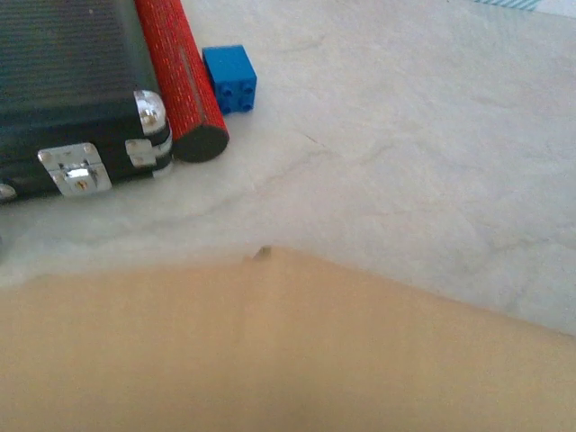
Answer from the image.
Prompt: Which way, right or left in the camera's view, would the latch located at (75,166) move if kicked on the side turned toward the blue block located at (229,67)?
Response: left

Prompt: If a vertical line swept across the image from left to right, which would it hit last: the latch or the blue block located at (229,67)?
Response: the blue block

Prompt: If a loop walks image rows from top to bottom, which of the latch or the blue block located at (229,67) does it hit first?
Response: the blue block

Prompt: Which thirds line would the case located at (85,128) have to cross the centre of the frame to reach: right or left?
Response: right

